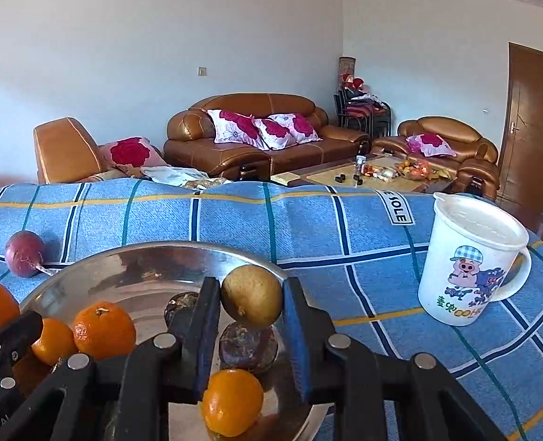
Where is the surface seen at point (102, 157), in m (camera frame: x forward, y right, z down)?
(1.104, -0.749, -0.279)

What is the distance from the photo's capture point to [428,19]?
9.392ft

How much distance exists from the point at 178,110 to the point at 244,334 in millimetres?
2704

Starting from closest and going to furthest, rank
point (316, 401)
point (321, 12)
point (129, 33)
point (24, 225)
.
point (316, 401) → point (24, 225) → point (129, 33) → point (321, 12)

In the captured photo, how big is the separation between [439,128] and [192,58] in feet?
9.627

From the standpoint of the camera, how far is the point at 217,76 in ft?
8.687

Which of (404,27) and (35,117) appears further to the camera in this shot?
(404,27)

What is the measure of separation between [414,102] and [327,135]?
1518 mm

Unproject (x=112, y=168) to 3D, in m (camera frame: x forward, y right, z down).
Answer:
(1.252, -0.783, -0.256)

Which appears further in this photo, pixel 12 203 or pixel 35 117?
pixel 35 117

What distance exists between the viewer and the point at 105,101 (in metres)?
1.976

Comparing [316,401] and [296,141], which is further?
[296,141]

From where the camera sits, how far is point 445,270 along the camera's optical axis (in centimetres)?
21.2

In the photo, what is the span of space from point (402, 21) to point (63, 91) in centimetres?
427.9

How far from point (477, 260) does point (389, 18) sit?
4.568 m

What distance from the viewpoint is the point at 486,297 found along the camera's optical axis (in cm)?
19.6

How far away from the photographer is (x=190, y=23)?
7.293 feet

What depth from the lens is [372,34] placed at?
349.8 cm

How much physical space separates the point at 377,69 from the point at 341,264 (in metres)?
4.337

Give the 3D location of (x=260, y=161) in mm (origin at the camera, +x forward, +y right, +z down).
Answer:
(2170, -78, -448)

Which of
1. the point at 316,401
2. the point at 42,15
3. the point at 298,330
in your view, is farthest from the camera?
the point at 42,15

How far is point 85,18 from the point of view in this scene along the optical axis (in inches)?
60.72

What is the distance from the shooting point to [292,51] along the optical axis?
3215 mm
